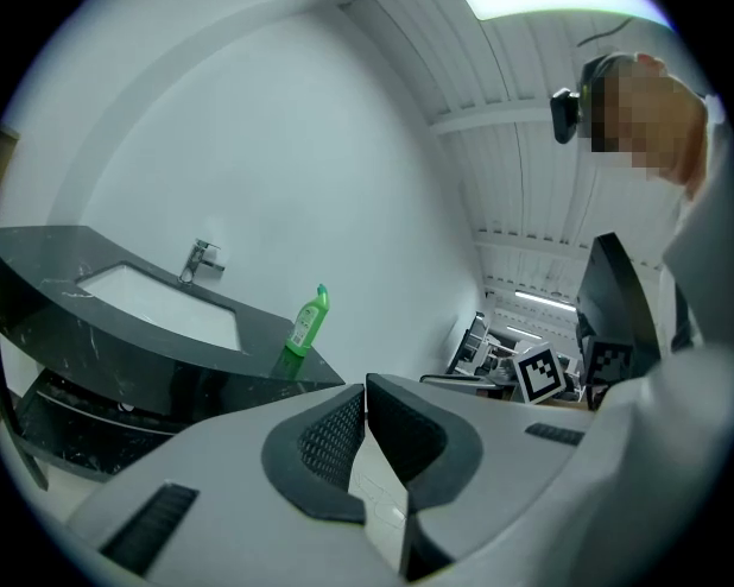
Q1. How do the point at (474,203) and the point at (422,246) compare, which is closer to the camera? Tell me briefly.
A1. The point at (422,246).

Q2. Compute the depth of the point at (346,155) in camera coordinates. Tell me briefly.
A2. Close to 0.80m.

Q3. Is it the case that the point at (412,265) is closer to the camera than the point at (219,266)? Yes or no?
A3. no

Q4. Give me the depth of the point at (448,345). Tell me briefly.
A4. Depth: 2.75m.

